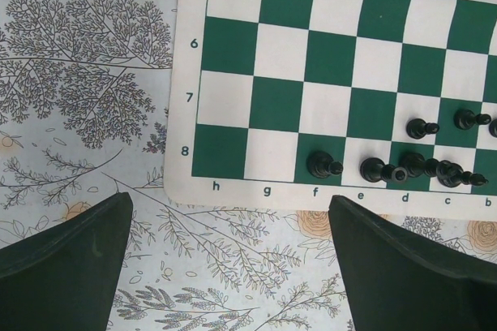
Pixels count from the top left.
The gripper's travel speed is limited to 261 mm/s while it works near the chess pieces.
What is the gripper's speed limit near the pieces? 261 mm/s
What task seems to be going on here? Handling chess pieces on a board
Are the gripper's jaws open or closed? The jaws are open, with a wide gap between them.
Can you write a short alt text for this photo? A gripper reaches toward a green and white chessboard with black pieces, set on a surface with a botanical print.
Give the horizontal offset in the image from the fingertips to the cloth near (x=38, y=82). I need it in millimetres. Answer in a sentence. Relative to the jaws, the side-to-side position of the cloth near (x=38, y=82) is 129 millimetres to the left.
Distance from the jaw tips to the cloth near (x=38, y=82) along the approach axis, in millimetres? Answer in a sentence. Measured along the approach axis, the fingertips are short of the cloth near (x=38, y=82) by 104 millimetres.
